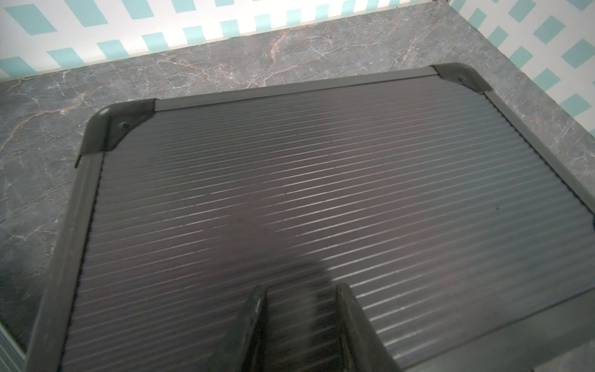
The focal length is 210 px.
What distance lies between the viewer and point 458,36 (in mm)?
399

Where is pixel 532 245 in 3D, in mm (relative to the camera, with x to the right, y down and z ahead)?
(141, 37, 126)

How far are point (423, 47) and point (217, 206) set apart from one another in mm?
440

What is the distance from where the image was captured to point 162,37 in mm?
332

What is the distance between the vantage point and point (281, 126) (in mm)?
157

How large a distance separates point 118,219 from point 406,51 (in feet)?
1.467

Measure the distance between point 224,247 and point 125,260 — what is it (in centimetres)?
5.0

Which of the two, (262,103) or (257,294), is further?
(262,103)

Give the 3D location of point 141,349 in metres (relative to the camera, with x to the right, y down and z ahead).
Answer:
(-0.070, 0.070, 0.092)

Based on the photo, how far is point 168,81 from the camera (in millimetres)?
288

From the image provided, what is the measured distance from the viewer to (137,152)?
13.9 cm

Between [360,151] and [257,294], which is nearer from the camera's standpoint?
[257,294]

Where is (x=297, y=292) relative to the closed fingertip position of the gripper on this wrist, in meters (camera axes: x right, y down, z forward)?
(-0.001, 0.003, 0.011)

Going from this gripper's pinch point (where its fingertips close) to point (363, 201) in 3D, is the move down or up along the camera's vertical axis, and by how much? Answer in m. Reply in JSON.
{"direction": "up", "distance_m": 0.038}

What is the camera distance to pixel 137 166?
0.134m

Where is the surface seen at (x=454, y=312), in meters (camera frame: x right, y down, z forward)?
(0.079, 0.063, 0.106)

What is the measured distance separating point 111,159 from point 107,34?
0.966 feet

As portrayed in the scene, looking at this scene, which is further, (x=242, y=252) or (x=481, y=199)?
(x=481, y=199)

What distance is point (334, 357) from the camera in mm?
94

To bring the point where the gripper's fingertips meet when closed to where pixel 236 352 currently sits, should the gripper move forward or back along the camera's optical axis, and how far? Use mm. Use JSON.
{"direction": "back", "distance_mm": 35}

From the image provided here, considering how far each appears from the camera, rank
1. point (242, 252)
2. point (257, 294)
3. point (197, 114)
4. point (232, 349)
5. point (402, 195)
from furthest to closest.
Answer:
point (197, 114) > point (402, 195) > point (242, 252) > point (257, 294) > point (232, 349)

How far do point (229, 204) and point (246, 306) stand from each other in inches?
2.42

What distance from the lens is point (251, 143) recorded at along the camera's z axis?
0.149 metres

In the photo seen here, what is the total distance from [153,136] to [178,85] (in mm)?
183

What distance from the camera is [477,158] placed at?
0.155 m

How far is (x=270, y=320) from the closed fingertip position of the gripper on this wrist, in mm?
19

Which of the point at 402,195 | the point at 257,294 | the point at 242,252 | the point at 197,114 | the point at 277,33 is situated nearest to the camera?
the point at 257,294
